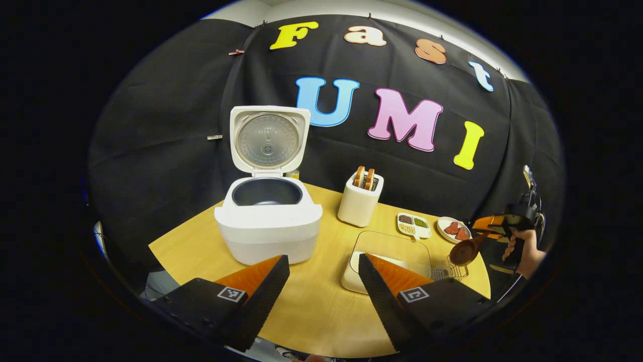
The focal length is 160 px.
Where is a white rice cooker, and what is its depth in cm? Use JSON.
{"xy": [269, 226], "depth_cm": 25.8}
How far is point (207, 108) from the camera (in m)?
0.662
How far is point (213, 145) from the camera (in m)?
0.807
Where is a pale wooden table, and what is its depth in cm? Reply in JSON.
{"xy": [311, 306], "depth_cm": 25.1}
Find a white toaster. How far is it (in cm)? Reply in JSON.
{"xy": [359, 203], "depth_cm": 50.6}
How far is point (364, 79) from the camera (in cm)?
58.4
